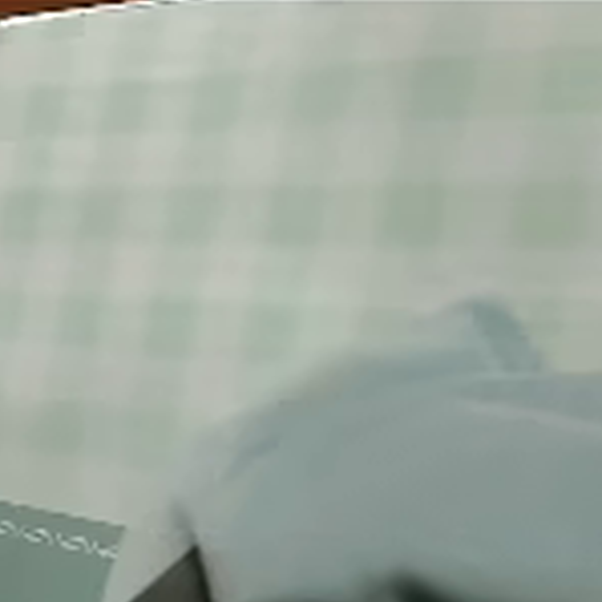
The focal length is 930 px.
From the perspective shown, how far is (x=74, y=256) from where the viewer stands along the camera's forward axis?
673mm

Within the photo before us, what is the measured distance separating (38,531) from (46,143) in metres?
0.293

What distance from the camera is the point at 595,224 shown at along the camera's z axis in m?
0.514

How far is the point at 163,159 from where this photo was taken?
0.652m

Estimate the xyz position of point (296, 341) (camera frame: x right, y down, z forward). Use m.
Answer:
(-0.003, 0.025, 0.580)

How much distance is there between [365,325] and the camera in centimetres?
56.2

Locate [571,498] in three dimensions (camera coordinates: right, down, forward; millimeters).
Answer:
(137, 101, 477)

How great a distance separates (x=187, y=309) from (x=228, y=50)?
0.585ft

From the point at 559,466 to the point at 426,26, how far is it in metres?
0.274

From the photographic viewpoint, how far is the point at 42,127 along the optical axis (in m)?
0.710

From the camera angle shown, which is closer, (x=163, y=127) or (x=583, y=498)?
(x=583, y=498)

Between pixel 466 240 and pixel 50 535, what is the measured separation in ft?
1.155

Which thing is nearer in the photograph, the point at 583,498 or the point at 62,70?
the point at 583,498

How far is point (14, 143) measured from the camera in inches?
28.40

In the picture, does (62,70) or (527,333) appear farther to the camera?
(62,70)

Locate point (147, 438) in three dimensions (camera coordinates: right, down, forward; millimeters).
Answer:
(-104, 93, 616)

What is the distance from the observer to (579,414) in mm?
495

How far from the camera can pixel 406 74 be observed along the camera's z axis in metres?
0.583

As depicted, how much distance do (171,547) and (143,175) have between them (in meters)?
0.260

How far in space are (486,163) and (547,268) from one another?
2.84 inches

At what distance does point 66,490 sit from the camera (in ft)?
2.098
